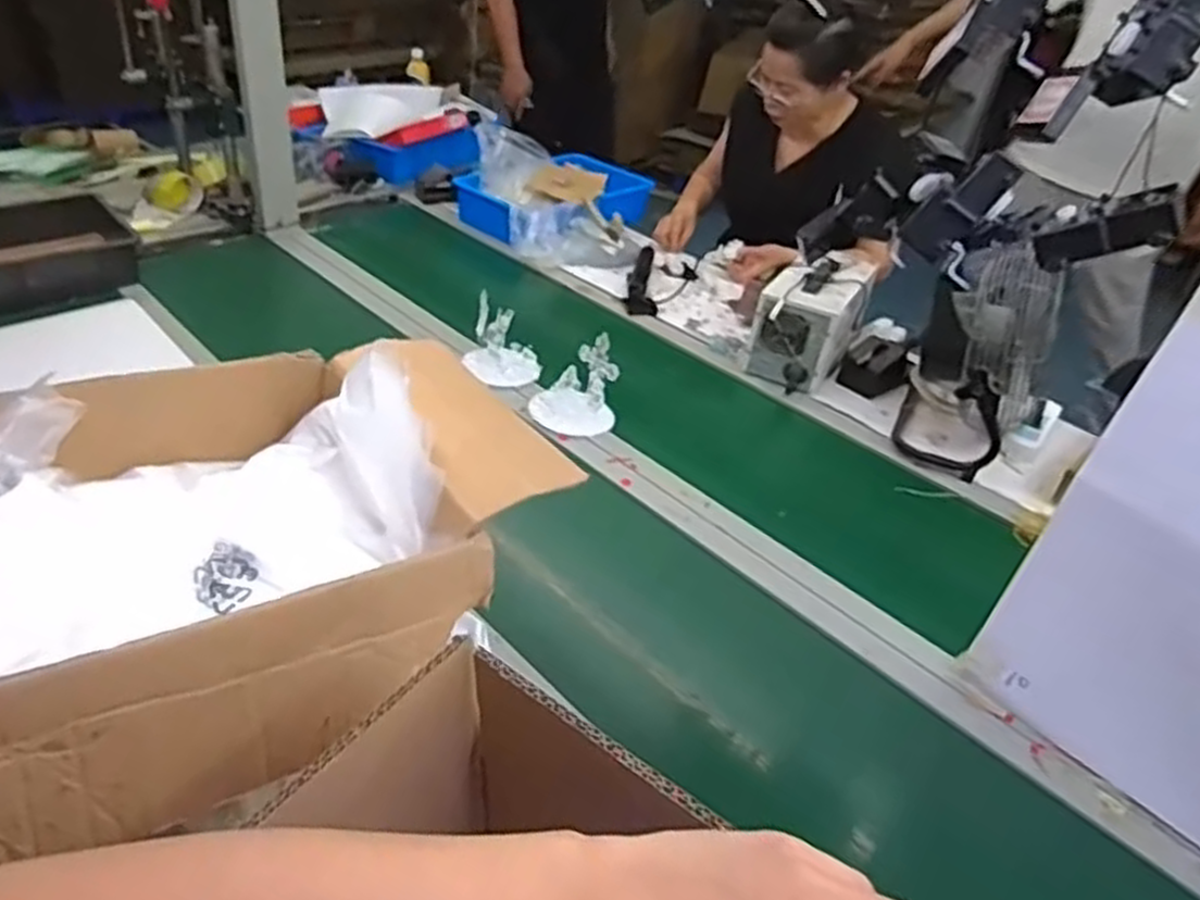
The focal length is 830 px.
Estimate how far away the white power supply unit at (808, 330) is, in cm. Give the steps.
Edges: (849, 251), (787, 392)
Physical span: about 26.6 cm
Span in pixels = sqrt((849 - 787)^2 + (392 - 251)^2) = 154 px
Distance = focal length * physical span / span in pixels = 830 * 26.6 / 154 = 143.4 cm
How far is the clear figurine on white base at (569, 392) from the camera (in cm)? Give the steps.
Edges: (601, 332), (600, 434)
Physical span: about 15.4 cm
Span in pixels = sqrt((601 - 600)^2 + (434 - 332)^2) = 102 px
Distance = focal length * physical span / span in pixels = 830 * 15.4 / 102 = 125.3 cm
